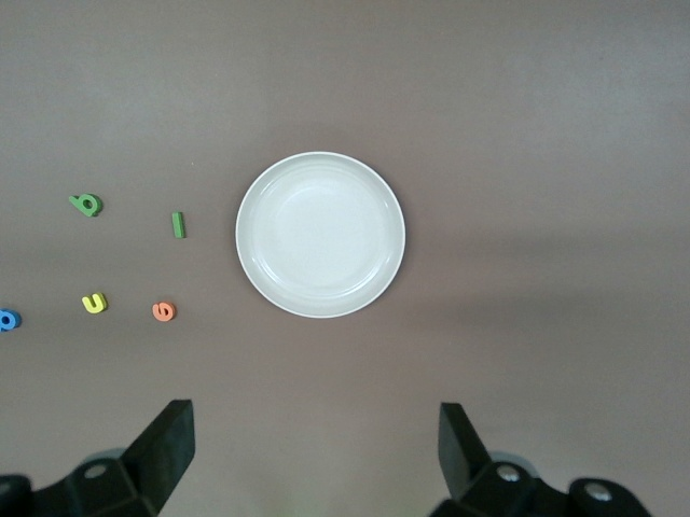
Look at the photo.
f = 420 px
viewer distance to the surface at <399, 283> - 0.530 m
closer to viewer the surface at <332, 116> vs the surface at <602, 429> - The surface at <332, 116>
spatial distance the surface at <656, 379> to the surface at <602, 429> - 0.100 m
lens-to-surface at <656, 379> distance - 0.564 m
